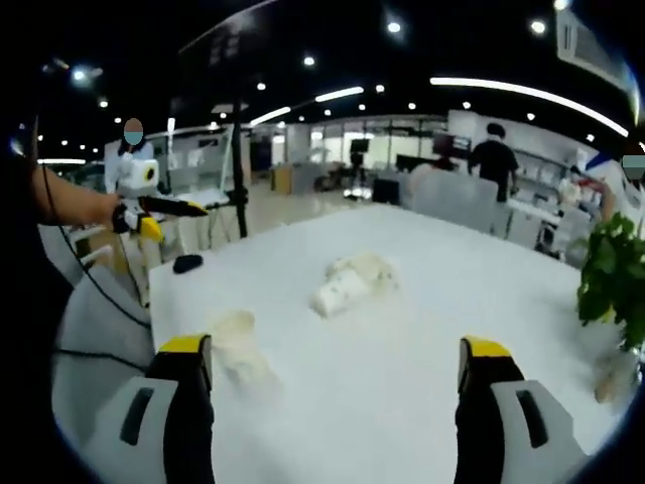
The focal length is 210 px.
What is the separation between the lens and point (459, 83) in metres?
2.21

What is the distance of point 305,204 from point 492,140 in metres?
3.81

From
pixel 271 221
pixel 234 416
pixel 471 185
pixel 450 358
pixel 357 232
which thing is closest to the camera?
pixel 234 416

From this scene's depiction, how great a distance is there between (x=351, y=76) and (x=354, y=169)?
8.019 feet

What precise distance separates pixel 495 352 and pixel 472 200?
3.507 ft

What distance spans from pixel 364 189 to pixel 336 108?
2505 millimetres

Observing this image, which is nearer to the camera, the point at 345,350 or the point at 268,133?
the point at 345,350

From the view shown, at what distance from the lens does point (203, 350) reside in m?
0.08

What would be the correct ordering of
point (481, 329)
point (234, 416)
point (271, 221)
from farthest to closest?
point (271, 221), point (481, 329), point (234, 416)

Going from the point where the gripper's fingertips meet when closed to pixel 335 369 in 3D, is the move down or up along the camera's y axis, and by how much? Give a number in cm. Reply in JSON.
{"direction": "down", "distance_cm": 12.5}

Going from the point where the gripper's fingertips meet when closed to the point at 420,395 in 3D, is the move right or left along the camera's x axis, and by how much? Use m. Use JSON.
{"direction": "right", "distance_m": 0.109}

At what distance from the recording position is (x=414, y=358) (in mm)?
284

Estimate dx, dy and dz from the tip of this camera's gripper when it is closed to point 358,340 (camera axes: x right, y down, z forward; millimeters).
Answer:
(31, 101, 199)

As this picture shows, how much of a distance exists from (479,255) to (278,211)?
3.87 m

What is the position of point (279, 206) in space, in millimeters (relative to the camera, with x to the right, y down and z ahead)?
(-1133, -845, 4446)

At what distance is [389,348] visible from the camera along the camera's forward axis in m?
0.31

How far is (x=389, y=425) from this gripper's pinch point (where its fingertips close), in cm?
18.3

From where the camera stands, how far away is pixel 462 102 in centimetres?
327.8

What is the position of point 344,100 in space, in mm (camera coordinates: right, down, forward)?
(323, -4008, 4912)

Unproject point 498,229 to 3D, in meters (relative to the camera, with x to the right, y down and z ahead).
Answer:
(1.908, -0.185, 1.911)

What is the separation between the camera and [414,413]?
0.20 m

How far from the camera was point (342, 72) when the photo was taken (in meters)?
3.03

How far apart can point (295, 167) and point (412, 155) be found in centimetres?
317.1

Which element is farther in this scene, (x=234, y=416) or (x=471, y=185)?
(x=471, y=185)

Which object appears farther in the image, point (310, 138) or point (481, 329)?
point (310, 138)

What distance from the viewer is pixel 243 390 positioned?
22.4 centimetres

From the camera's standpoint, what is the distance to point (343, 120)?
521.1 cm
